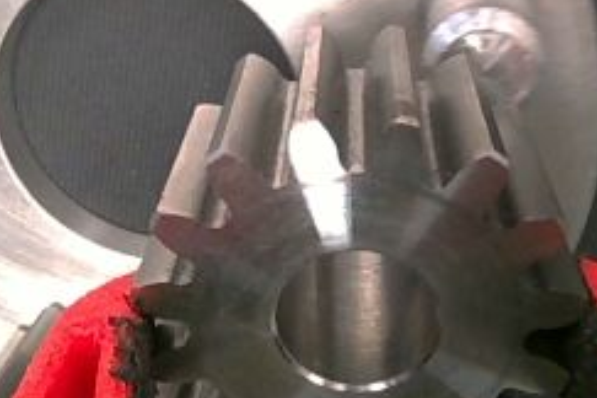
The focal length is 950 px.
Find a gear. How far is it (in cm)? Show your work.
Pixel: (352, 291)
Opposite edges: (158, 243), (570, 262)
Apparent size = sqrt((570 - 158)^2 + (262 - 243)^2) = 412 px
True size: about 3.7 cm
Distance from the camera = focal length * true size / apparent size = 950 * 3.7 / 412 = 8.5 cm
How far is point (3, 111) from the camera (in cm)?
15.9
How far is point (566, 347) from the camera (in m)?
0.085
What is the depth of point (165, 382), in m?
0.096
